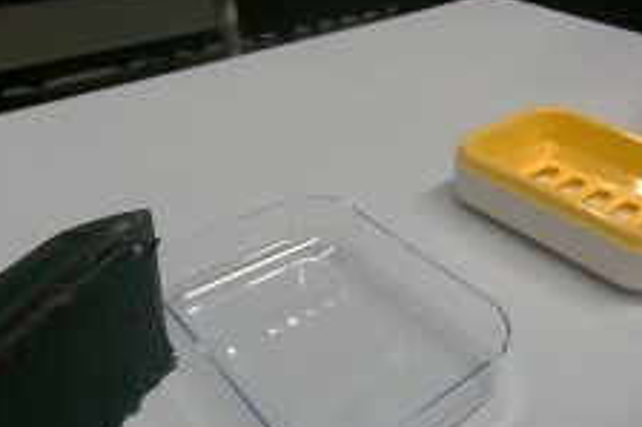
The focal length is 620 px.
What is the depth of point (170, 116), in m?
0.439
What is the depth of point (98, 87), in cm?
209.2
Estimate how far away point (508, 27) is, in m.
0.643
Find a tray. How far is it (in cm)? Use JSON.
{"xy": [353, 339], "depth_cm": 25.8}
